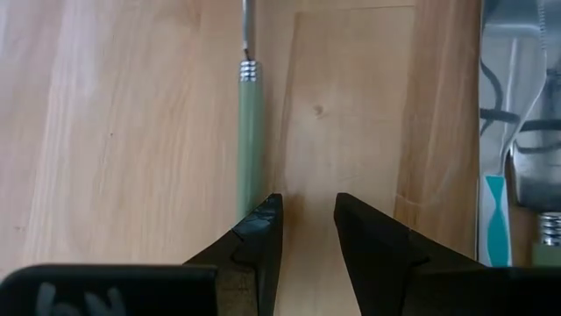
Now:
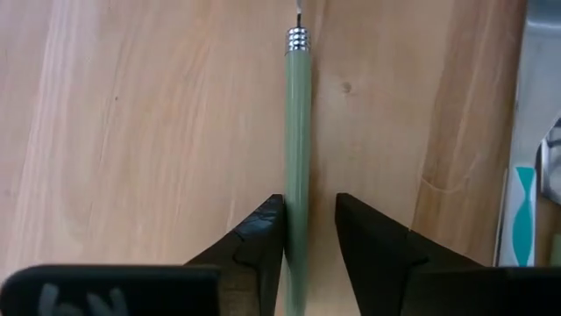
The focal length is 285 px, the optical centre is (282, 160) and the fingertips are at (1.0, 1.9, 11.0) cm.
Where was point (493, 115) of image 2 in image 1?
[460, 127]
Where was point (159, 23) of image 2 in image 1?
[147, 66]
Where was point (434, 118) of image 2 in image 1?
[403, 134]
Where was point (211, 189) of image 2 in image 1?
[198, 212]
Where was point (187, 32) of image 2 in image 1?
[170, 72]
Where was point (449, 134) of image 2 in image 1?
[420, 148]
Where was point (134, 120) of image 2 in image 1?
[127, 153]
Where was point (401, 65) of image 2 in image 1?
[367, 86]
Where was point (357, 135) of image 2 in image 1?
[331, 153]
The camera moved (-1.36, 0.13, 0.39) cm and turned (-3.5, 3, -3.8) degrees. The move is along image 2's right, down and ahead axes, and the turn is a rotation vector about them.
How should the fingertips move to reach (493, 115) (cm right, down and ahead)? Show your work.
In image 1: (460, 127)
Lens distortion: small
Corrected for the turn = (460, 127) rotated by (3.5, -3, 3.8) degrees = (443, 122)
Parallax in x = 443 − 493 = -50 px
Pixels from centre = 443 − 282 = 161 px
Depth = (focal length × move right − pixels from centre × move ahead) ÷ parallax = (285 × (-1.36) − 161 × 0.39) ÷ (-50) = (-387.6 − 62.79) ÷ (-50) = -450.39 ÷ (-50) = 9.0 cm
Right of the camera = (x − centre x) × depth ÷ focal length = (493 − 282) × 9.0 ÷ 285 = 6.7 cm
Down from the camera = (y − centre y) × depth ÷ focal length = (115 − 160) × 9.0 ÷ 285 = -1.4 cm
From the fingertips = (right, down, depth) − fingertips = (6.7, -1.4, 9.0) − (1.0, 1.9, 11.0) = (5.7, -3.3, -2.0) cm
Between the fingers? no
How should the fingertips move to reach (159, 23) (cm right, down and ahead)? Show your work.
In image 1: (147, 66)
Lens distortion: small
Corrected for the turn = (147, 66) rotated by (3.5, -3, 3.8) degrees = (132, 34)
Parallax in x = 132 − 159 = -27 px
Pixels from centre = 132 − 282 = -150 px
Depth = (focal length × move right − pixels from centre × move ahead) ÷ parallax = (285 × (-1.36) − (-150) × 0.39) ÷ (-27) = (-387.6 − (-58.5)) ÷ (-27) = -329.1 ÷ (-27) = 12.2 cm
Right of the camera = (x − centre x) × depth ÷ focal length = (159 − 282) × 12.2 ÷ 285 = -5.3 cm
Down from the camera = (y − centre y) × depth ÷ focal length = (23 − 160) × 12.2 ÷ 285 = -5.9 cm
From the fingertips = (right, down, depth) − fingertips = (-5.3, -5.9, 12.2) − (1.0, 1.9, 11.0) = (-6.3, -7.8, 1.2) cm
Between the fingers? no
